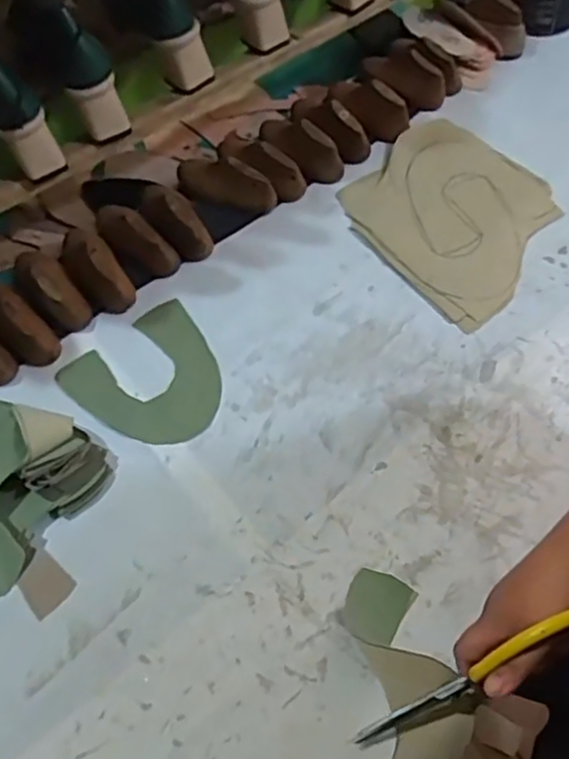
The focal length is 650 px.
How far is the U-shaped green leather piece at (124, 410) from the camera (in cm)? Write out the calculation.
Edge pixels: (82, 408), (200, 331)
Actual size ~ 15.2 cm
Size in pixels = sqrt((200 - 82)**2 + (408 - 331)**2) = 141 px
Depth = focal length * actual size / size in pixels = 650 * 15.2 / 141 = 70.1 cm
